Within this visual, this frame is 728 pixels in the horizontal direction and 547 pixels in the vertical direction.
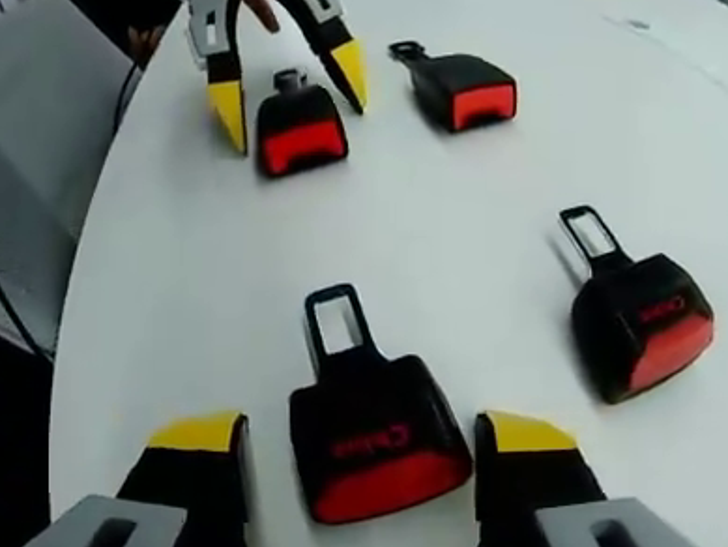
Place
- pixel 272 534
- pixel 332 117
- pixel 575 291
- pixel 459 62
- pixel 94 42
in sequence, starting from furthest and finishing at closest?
1. pixel 94 42
2. pixel 459 62
3. pixel 332 117
4. pixel 575 291
5. pixel 272 534

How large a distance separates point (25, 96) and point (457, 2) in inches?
20.89

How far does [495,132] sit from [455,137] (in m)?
0.027

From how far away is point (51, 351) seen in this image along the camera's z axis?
0.572 ft

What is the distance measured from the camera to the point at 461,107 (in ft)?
0.700

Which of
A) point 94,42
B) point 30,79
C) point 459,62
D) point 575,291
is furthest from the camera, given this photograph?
point 94,42

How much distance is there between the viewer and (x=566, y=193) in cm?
19.1

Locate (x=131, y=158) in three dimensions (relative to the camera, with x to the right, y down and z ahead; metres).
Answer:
(-0.194, -0.094, 0.281)

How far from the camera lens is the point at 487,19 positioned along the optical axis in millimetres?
370

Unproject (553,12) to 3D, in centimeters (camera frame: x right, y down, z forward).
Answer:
(24.7, -32.5, 38.2)

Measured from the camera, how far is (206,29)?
20.9 centimetres

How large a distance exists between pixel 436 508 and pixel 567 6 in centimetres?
58.0

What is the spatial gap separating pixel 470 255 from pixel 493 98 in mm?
108

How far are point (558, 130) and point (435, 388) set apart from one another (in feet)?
0.657

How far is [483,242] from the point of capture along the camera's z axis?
179mm

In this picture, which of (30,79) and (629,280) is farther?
(30,79)

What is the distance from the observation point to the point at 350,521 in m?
0.103

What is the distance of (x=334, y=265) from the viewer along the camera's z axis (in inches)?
7.18

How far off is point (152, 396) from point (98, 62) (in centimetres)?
46.6

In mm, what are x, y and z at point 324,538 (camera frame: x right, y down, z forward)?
(-12, 89, 111)

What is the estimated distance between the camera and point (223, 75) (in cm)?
22.2

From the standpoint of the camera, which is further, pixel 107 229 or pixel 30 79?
pixel 30 79

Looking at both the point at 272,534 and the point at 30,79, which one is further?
the point at 30,79
